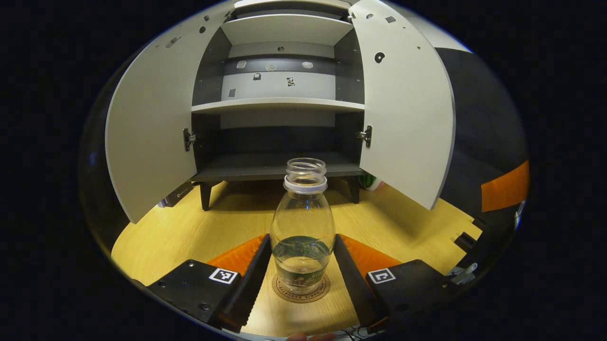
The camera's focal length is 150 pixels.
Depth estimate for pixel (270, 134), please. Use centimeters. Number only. 56.0
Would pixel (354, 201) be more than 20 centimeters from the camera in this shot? Yes
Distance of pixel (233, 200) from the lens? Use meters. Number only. 0.452
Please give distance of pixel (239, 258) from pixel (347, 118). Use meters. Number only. 0.512
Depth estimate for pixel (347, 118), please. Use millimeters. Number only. 465
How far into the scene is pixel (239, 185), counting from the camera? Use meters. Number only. 0.547
